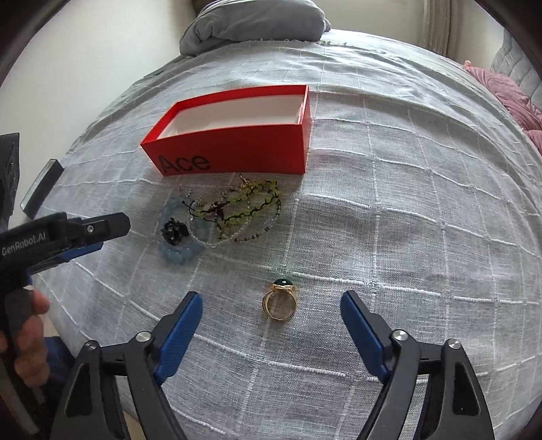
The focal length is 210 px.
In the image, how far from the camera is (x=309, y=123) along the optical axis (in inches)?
8.08

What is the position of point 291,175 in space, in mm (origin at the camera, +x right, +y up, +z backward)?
(19, 61, -196)

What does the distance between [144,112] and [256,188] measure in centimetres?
42.5

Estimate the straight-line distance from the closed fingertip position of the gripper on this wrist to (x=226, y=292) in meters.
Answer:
0.05

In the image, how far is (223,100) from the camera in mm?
213

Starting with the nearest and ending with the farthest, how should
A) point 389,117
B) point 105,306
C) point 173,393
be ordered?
point 173,393 < point 105,306 < point 389,117

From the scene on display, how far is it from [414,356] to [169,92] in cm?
61.2

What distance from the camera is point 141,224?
20.2 centimetres

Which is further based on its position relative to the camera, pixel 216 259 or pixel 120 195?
pixel 120 195

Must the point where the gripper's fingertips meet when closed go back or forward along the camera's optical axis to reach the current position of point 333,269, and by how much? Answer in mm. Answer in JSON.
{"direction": "forward", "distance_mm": 24}

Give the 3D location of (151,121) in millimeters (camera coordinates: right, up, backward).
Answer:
(-244, 238, -324)

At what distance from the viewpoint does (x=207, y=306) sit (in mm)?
152

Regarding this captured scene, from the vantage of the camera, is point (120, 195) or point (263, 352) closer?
point (263, 352)

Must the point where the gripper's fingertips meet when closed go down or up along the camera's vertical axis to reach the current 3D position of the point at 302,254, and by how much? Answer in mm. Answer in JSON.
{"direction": "up", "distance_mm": 24}

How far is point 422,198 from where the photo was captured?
0.17 meters

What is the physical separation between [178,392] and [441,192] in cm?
31.0

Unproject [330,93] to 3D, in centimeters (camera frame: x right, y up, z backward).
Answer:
(8.9, 21.9, -25.3)

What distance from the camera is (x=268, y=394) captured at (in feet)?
0.38

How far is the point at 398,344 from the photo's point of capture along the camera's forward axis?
64 mm

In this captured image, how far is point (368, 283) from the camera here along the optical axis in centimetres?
14.2

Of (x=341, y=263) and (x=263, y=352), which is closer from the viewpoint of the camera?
(x=263, y=352)

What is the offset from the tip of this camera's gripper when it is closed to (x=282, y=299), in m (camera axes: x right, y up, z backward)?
(0.007, -0.008, -0.019)

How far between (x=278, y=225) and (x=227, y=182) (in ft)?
0.24

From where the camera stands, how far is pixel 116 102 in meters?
0.48

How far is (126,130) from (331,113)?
42.3cm

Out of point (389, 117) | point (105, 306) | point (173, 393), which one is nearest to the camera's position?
point (173, 393)

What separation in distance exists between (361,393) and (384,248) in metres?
0.11
